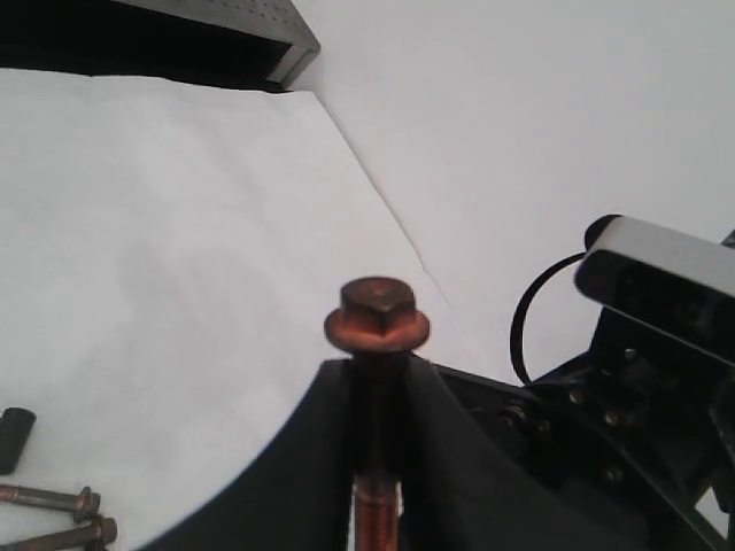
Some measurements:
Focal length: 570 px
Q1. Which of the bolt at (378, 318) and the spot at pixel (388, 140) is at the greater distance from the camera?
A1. the spot at pixel (388, 140)

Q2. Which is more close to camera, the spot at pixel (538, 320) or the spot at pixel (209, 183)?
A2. the spot at pixel (209, 183)

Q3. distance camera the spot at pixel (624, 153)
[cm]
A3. 62.3 cm

